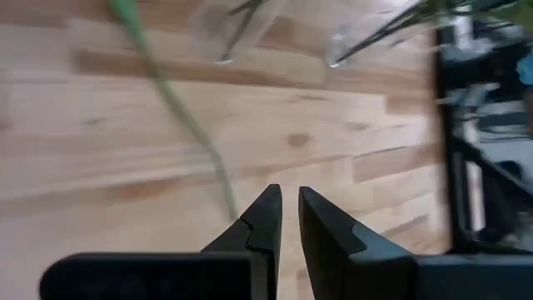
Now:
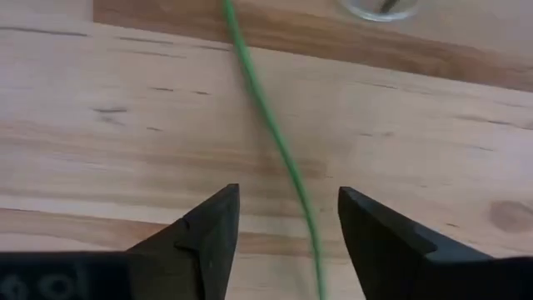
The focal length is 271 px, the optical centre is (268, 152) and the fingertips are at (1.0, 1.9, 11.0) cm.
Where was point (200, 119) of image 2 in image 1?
[145, 120]
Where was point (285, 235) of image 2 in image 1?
[203, 172]
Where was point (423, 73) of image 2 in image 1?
[247, 84]
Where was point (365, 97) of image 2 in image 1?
[224, 98]
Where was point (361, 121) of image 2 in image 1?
[225, 109]
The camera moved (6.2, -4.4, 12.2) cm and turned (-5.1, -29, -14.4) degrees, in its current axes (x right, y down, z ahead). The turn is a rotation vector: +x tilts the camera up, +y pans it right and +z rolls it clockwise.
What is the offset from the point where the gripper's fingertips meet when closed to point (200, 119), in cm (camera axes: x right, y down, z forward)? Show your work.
Same point in image 1: (145, 120)
Lens distortion: small
Without the rotation = (145, 120) rotated by (5.1, 29, 14.4) degrees = (302, 87)
Parallax in x = 302 - 200 = 102 px
Pixels from centre = 302 - 268 = 34 px
Depth = (focal length · move right - pixels from centre · move ahead) / parallax = (271 · 6.2 - 34 · 12.2) / 102 = (1680.2 - 414.8) / 102 = 1265.4 / 102 = 12.4 cm
Right of the camera = (x - centre x) · depth / focal length = (200 - 268) · 12.4 / 271 = -3.1 cm
Down from the camera = (y - centre y) · depth / focal length = (119 - 152) · 12.4 / 271 = -1.5 cm
From the fingertips = (right, down, depth) - fingertips = (-3.1, -1.5, 12.4) - (1.0, 1.9, 11.0) = (-4.1, -3.4, 1.4) cm
Would closing now pinch that exact spot? no
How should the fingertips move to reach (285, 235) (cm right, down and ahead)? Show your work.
Same point in image 1: (203, 172)
Lens distortion: small
Without the rotation = (203, 172) rotated by (5.1, 29, 14.4) degrees = (342, 148)
Parallax in y = 148 - 235 = -87 px
Pixels from centre = 148 - 152 = -4 px
Depth = (focal length · move down - pixels from centre · move ahead) / parallax = (271 · (-4.4) - (-4) · 12.2) / (-87) = (-1192.4 - (-48.8)) / (-87) = -1143.6 / (-87) = 13.1 cm
Right of the camera = (x - centre x) · depth / focal length = (285 - 268) · 13.1 / 271 = 0.8 cm
Down from the camera = (y - centre y) · depth / focal length = (235 - 152) · 13.1 / 271 = 4.0 cm
From the fingertips = (right, down, depth) - fingertips = (0.8, 4.0, 13.1) - (1.0, 1.9, 11.0) = (-0.2, 2.1, 2.1) cm
Would closing now pinch that exact spot? no
